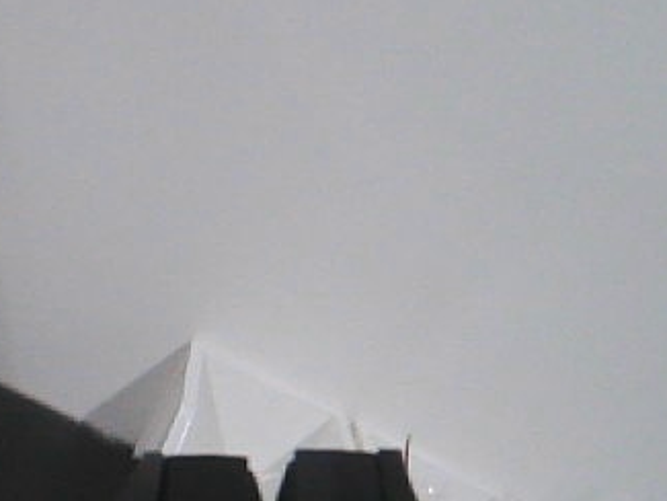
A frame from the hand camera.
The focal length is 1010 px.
Distance (point [173, 101], point [17, 270]) (cm): 19.7
direct distance point [124, 230]–point [31, 210] (cm): 7.9
depth reading for point [154, 44] (cm): 83.7
point [31, 210] depth (cm): 84.9
real distance point [44, 21] to point [296, 118] (cm): 22.2
lens-to-point [44, 21] distance (cm): 82.6
